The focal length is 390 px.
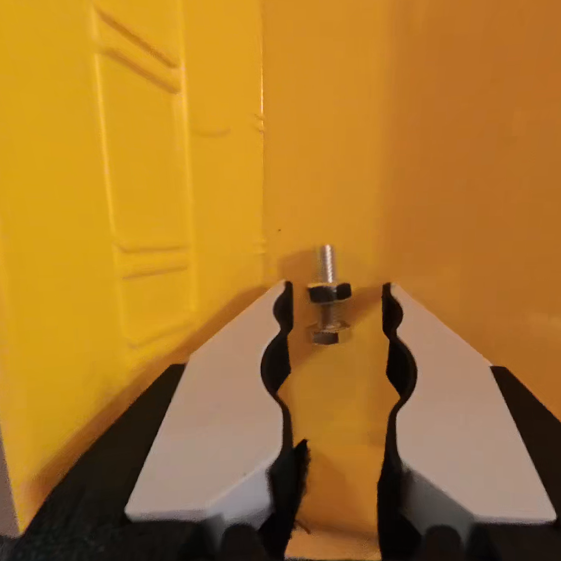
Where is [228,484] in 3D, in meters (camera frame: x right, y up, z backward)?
(-0.009, -0.035, -0.065)

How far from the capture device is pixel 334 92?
0.152 m

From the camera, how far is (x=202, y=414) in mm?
81

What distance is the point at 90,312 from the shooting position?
0.095 metres

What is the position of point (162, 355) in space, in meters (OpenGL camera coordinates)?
(-0.033, -0.023, -0.116)

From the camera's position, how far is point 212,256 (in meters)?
0.136

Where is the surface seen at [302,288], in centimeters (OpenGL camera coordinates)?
(1.1, -0.5, -16.7)

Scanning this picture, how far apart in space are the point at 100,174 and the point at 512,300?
0.139m

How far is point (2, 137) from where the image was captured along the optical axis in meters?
0.078

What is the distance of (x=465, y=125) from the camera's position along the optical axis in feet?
0.454

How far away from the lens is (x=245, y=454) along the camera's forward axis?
0.230ft

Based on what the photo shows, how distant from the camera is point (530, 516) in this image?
53 millimetres

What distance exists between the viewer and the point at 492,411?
7.3 cm
